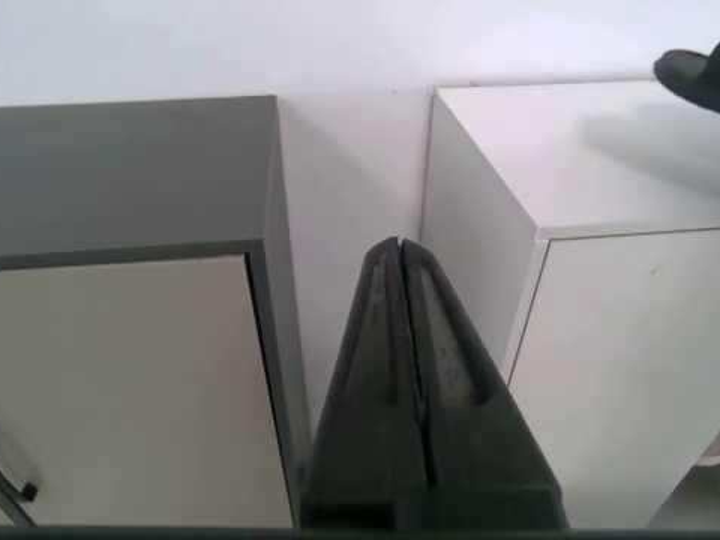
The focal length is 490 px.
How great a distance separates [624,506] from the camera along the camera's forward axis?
57.6cm

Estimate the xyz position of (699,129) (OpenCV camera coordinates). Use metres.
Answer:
(0.300, -0.124, 0.426)

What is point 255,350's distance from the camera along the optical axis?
34.9 cm

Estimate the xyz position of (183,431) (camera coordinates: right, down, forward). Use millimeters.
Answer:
(-144, 132, 393)

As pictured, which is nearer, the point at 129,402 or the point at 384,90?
the point at 129,402

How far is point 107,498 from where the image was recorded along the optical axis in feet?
1.432

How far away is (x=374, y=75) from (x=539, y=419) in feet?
1.234

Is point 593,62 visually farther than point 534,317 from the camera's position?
Yes

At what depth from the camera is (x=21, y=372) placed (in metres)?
0.335

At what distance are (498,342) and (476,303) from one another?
5.0cm

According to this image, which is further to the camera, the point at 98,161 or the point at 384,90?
the point at 384,90

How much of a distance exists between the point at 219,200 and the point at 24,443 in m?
0.254

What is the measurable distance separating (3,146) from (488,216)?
41.0 cm

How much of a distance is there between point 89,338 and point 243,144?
19.2cm

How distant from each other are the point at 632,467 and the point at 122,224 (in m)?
0.547

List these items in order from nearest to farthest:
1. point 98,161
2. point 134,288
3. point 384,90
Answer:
1. point 134,288
2. point 98,161
3. point 384,90

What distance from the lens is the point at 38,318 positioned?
30.9 cm

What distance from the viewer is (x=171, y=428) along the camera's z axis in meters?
0.388

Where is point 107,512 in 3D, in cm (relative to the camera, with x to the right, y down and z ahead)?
(-23.8, 22.8, 44.9)

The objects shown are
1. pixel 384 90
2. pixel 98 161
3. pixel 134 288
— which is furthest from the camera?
pixel 384 90

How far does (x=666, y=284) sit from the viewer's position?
0.355 metres

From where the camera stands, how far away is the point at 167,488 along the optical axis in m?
0.437

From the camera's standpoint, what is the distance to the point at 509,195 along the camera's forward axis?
0.349m
